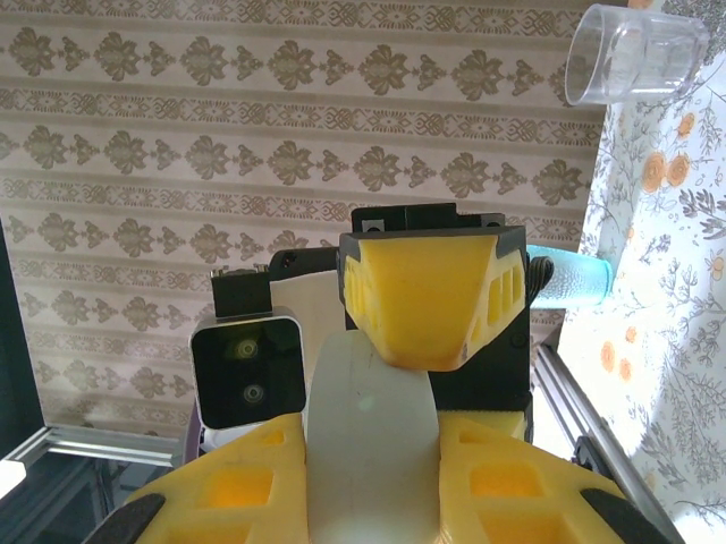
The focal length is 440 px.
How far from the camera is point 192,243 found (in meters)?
0.749

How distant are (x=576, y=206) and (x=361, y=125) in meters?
0.348

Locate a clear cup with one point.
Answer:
[641,51]

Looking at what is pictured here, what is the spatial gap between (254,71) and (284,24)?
80 millimetres

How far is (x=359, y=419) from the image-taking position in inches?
3.11

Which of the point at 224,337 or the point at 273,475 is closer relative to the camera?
the point at 273,475

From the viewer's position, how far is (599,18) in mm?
393

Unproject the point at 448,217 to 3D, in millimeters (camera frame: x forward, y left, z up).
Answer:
(166, -31, 20)

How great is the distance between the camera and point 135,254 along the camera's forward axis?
76.6 cm

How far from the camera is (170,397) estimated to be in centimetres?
84.5

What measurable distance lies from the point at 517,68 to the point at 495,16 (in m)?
0.076

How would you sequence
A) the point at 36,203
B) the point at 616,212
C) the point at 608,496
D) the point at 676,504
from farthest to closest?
the point at 36,203, the point at 616,212, the point at 676,504, the point at 608,496

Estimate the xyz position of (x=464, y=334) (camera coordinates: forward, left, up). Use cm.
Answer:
(8.3, -1.8, -1.2)

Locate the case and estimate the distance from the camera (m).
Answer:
[372, 442], 0.075 m

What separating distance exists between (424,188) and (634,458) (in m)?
0.438

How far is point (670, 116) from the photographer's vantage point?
0.410 m

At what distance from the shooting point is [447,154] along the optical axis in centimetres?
66.6

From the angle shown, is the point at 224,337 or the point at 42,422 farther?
the point at 42,422

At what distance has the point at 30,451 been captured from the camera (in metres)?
0.862
